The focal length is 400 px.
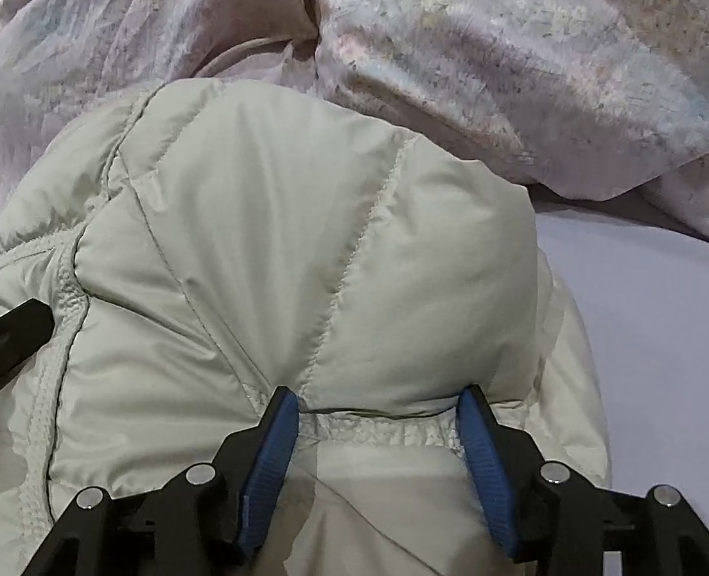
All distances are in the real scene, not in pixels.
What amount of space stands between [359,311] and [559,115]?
0.158 m

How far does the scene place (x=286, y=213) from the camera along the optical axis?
0.114 meters

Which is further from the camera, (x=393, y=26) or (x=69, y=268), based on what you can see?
(x=393, y=26)

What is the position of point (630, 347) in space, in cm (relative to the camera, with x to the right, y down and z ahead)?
(14.1, 3.0, 16.6)

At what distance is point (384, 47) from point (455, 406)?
18.1cm

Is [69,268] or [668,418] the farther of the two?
[668,418]

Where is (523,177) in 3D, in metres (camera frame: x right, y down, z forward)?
(0.102, -0.068, 0.220)

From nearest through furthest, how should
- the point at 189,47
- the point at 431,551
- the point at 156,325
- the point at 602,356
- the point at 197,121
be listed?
the point at 431,551 → the point at 156,325 → the point at 197,121 → the point at 602,356 → the point at 189,47

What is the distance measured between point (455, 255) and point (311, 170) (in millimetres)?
50

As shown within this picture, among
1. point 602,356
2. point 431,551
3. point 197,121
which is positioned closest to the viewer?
point 431,551

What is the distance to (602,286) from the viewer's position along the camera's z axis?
0.624 feet

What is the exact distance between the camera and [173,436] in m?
0.095

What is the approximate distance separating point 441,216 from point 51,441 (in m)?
0.131

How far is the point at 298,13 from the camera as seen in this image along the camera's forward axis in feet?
0.724

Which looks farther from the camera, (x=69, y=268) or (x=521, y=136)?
(x=521, y=136)

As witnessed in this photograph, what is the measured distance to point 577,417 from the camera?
0.099 m

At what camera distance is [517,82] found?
0.558ft

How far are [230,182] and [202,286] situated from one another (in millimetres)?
33

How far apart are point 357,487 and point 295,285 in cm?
5.8

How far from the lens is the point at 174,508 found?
0.062 m

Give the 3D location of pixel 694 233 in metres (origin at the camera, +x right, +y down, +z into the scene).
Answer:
(0.233, -0.040, 0.197)

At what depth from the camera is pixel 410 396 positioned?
0.105 m

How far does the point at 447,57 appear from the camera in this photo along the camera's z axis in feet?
0.581
